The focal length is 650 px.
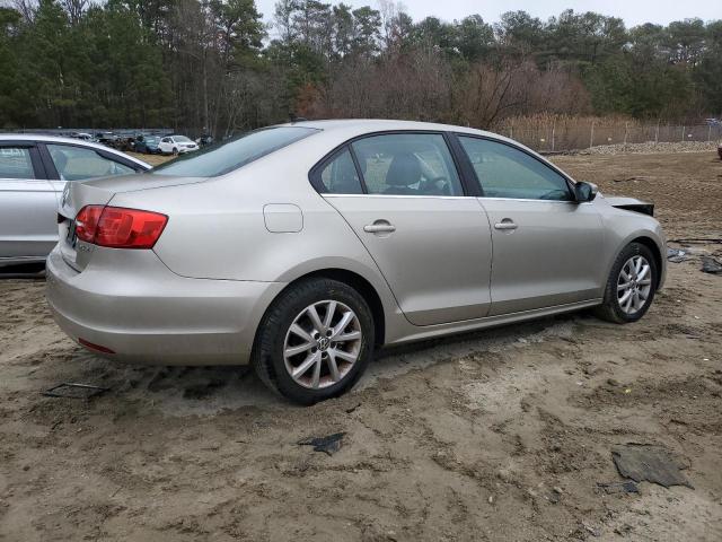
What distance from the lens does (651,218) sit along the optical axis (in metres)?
5.22

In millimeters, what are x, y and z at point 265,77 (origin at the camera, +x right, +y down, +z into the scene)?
(-9654, -19593, 66062)

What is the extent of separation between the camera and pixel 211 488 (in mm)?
2717

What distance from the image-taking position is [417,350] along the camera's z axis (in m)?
4.37

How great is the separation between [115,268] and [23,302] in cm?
311

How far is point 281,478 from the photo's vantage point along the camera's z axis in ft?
9.19

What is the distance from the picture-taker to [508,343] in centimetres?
453

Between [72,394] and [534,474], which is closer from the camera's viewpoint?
[534,474]

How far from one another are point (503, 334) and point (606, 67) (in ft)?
251

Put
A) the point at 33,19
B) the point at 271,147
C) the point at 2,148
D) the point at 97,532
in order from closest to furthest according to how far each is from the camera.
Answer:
the point at 97,532 → the point at 271,147 → the point at 2,148 → the point at 33,19

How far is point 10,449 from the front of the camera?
9.96 ft

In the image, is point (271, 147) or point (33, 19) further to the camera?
point (33, 19)

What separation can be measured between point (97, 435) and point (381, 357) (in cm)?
179

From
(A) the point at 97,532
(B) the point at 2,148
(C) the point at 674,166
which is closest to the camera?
(A) the point at 97,532

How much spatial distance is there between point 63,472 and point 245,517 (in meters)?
0.91

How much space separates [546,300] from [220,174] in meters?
2.37

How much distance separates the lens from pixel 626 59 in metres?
73.6

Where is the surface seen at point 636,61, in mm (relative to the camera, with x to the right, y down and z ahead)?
(29968, -22737, 70875)

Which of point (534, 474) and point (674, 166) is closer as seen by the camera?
point (534, 474)

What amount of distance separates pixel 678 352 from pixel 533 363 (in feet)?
3.54

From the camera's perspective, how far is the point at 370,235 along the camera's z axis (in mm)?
3506

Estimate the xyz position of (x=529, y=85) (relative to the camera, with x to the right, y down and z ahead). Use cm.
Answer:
(1361, -1498, 5266)

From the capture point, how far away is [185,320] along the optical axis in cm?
302
